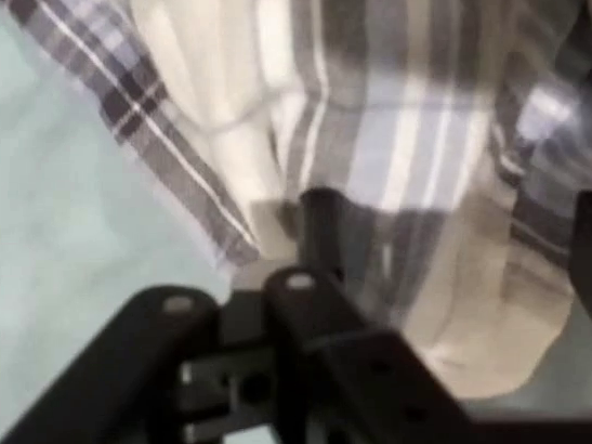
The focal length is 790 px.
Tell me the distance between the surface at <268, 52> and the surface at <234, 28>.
That's roughly 8 mm.
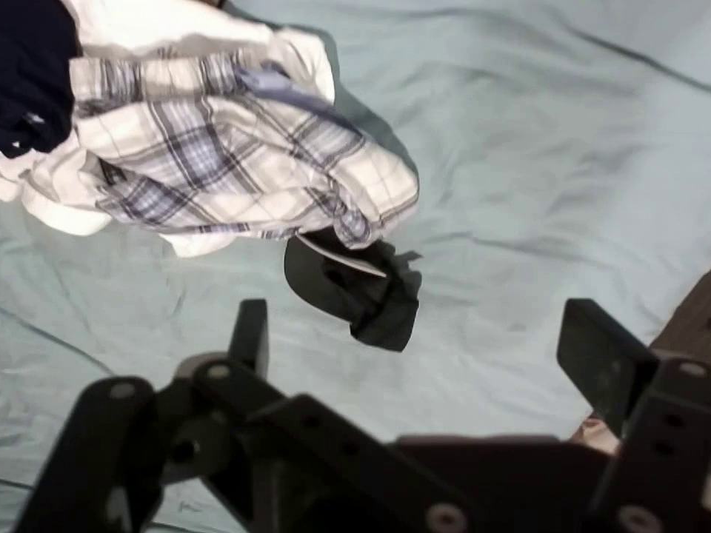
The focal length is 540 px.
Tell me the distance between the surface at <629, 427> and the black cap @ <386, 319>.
That's roughly 626 mm.
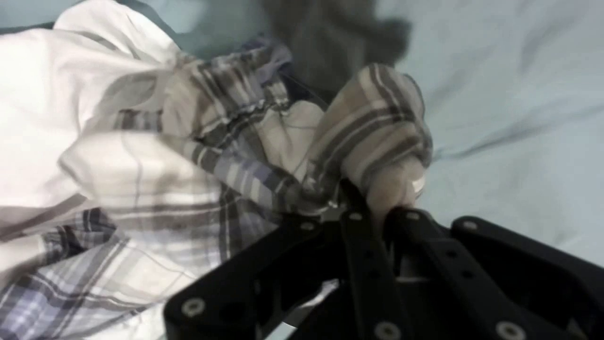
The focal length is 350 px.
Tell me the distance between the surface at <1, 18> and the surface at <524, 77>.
That's roughly 423 mm.
